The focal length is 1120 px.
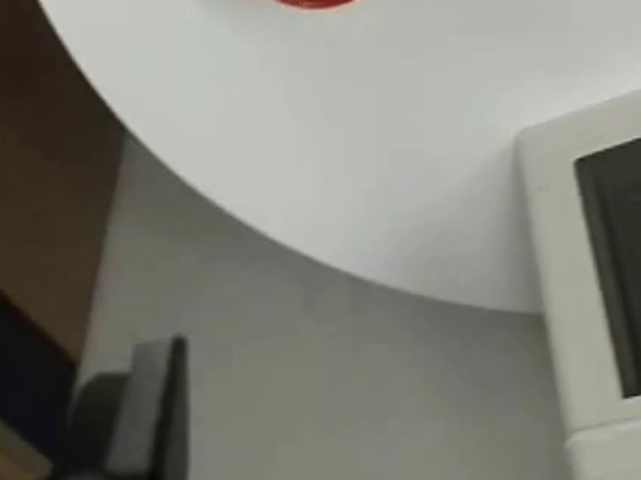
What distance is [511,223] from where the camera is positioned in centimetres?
93.4

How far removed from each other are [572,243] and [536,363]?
340 millimetres

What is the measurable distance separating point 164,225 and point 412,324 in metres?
0.44

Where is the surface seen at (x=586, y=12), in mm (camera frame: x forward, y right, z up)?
(767, 179, 153)

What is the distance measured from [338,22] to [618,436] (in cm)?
33.4

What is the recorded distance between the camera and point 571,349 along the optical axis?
0.72 m

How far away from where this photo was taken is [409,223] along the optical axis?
37.03 inches

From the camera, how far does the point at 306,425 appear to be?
1.18m

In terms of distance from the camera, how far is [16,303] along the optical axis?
1.32 meters

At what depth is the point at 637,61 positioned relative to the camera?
798mm

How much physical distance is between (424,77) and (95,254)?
79.6 centimetres

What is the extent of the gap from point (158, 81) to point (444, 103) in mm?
213

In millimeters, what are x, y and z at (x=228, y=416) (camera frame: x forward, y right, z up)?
(1245, -103, -198)

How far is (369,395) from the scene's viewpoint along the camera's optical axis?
117.1cm

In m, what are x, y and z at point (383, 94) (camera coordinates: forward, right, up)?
(0.831, 0.046, 0.107)

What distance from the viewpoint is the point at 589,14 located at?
77.0 cm

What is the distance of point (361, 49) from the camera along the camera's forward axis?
0.80 metres
